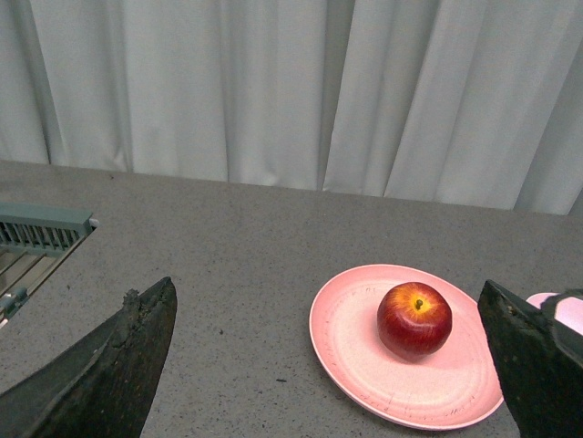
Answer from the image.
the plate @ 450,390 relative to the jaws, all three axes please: 6.3 inches to the right, 11.0 inches down, 6.5 inches forward
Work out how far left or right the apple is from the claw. 4.8 inches to the right
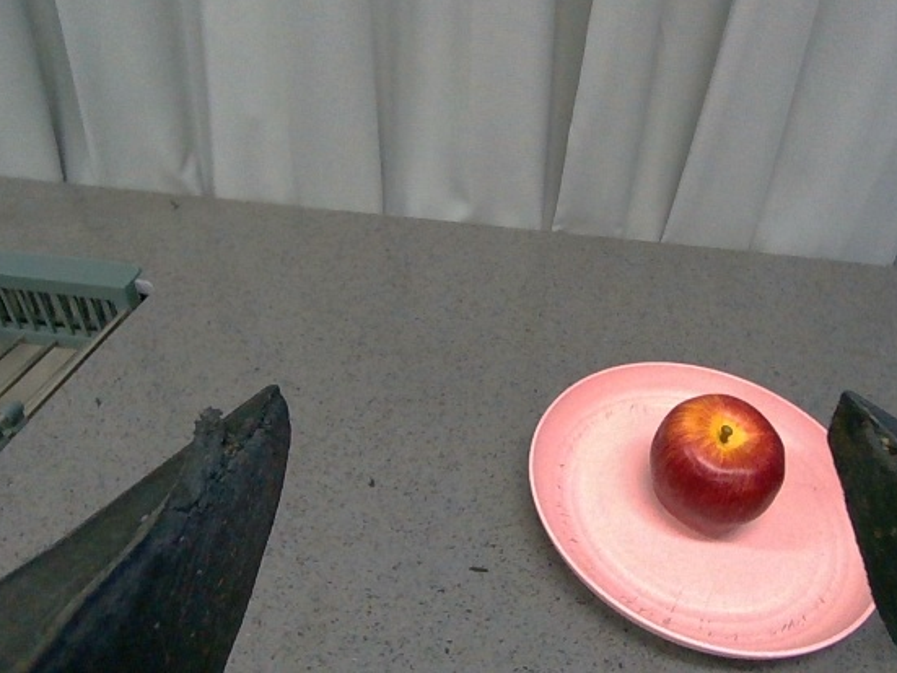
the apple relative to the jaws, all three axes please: 4.8 inches to the right, 8.2 inches down, 8.1 inches forward
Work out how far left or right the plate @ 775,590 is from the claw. 6.2 inches to the right
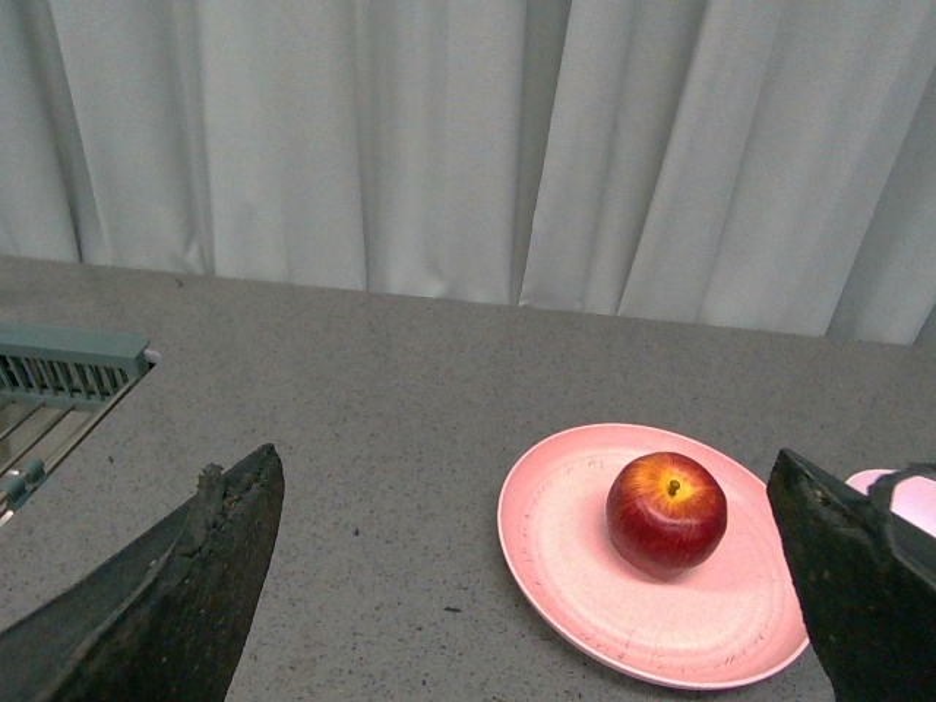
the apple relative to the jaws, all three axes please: 4.8 inches to the right, 8.2 inches down, 8.1 inches forward
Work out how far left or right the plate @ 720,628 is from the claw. 6.2 inches to the right
